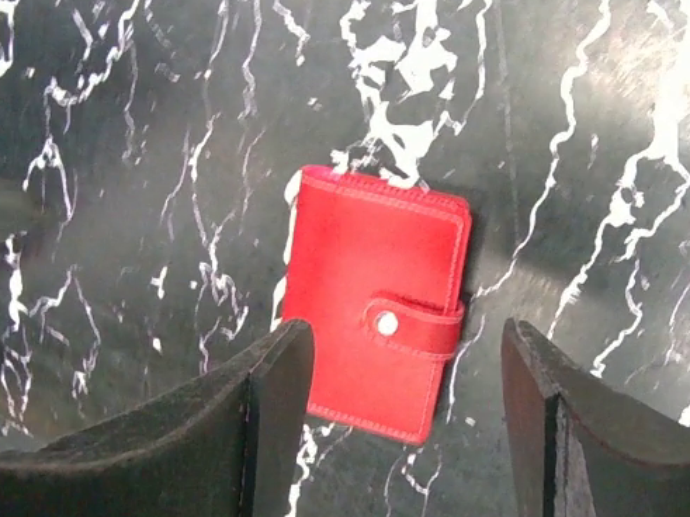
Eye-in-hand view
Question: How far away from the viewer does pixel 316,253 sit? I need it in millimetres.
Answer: ~259 millimetres

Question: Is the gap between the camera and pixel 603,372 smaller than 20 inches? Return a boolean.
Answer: True

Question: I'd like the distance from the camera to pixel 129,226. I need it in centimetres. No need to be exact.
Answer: ~33 centimetres

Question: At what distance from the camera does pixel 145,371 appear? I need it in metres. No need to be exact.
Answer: ~0.34 metres

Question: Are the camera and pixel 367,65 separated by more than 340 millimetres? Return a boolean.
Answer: False

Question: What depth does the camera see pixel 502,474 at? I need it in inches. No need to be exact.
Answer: ~10 inches

